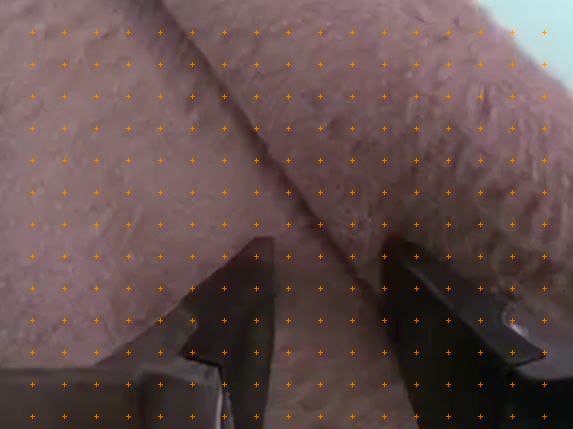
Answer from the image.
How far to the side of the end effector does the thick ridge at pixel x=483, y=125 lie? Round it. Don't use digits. three centimetres right
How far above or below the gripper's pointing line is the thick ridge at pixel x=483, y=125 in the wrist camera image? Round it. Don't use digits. three centimetres up
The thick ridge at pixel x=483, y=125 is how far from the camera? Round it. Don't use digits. nine centimetres
